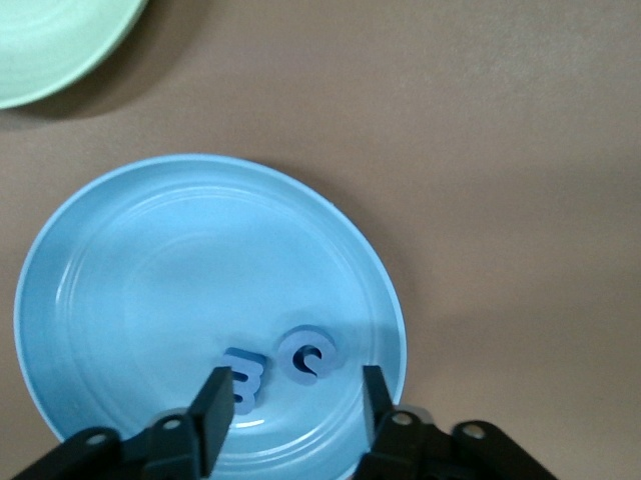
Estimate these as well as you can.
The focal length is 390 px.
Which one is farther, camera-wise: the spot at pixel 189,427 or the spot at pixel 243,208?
spot at pixel 243,208
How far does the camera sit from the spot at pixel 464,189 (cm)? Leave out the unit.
19.4
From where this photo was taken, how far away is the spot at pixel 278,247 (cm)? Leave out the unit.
19.5
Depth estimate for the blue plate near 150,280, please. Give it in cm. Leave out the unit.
20.7
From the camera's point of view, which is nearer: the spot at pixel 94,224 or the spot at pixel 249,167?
spot at pixel 249,167
